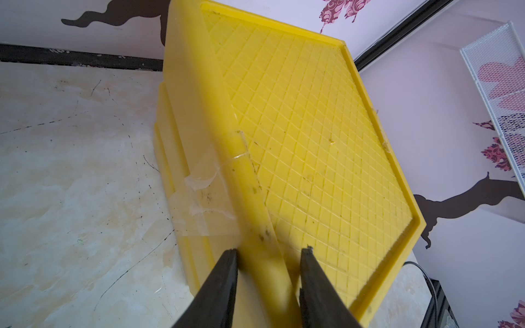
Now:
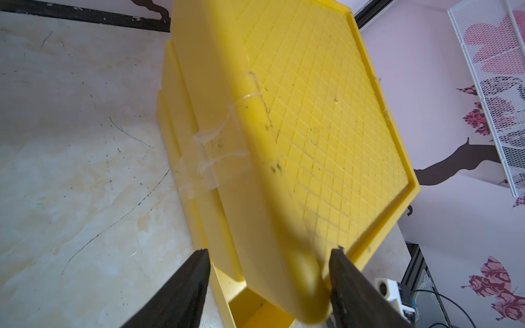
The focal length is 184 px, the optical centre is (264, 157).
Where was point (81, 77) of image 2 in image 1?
[122, 119]
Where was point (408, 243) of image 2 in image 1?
[428, 279]
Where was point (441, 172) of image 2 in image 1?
[460, 206]
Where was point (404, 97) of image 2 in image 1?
[418, 128]
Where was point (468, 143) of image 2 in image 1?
[489, 177]
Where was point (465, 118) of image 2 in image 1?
[483, 152]
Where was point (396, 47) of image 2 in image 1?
[408, 79]
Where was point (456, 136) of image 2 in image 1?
[475, 169]
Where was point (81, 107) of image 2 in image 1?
[120, 147]
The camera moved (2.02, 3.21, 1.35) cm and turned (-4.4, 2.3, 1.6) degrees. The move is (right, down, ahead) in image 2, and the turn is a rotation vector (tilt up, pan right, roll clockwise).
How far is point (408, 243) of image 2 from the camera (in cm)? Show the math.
Same point in image 1: (428, 279)
Lens distortion: small, but non-square pixels can throw off triangulation
Depth ≈ 67.6 cm
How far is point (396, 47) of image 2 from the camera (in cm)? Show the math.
Same point in image 1: (408, 79)
Lens distortion: small, but non-square pixels can throw off triangulation
Depth ≈ 58.0 cm
